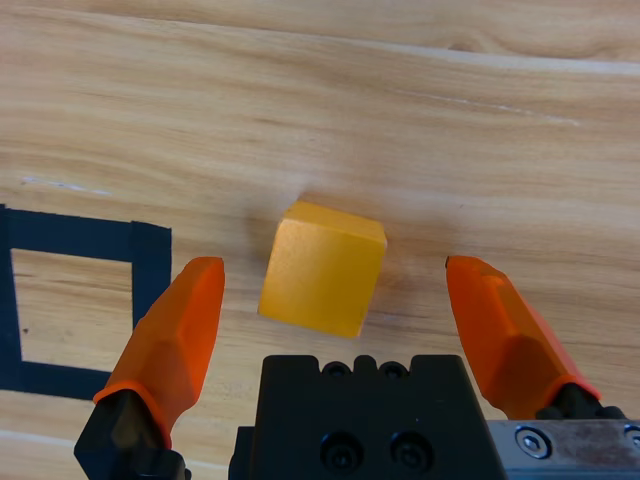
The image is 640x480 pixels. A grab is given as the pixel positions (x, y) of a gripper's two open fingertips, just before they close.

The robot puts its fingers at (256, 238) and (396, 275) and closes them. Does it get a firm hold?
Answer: Yes

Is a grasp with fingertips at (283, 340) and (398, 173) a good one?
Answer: Yes

